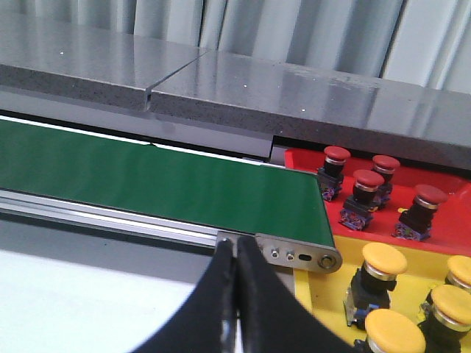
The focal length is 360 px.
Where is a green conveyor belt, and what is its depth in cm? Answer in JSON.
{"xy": [152, 180], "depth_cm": 38.9}
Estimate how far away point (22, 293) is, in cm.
31.8
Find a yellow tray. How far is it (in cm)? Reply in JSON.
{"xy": [319, 292], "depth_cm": 36.9}
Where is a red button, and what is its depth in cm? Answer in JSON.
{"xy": [427, 193], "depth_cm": 44.1}
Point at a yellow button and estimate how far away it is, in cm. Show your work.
Location: (394, 334)
Edges: (366, 330), (420, 330)
Span in the image = 420 - 366 = 54 px
True span: about 3.6 cm
Distance from the camera = focal length * true span / span in the image = 360 * 3.6 / 54 = 24.0 cm
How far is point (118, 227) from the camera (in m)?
0.337
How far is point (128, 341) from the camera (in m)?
0.292
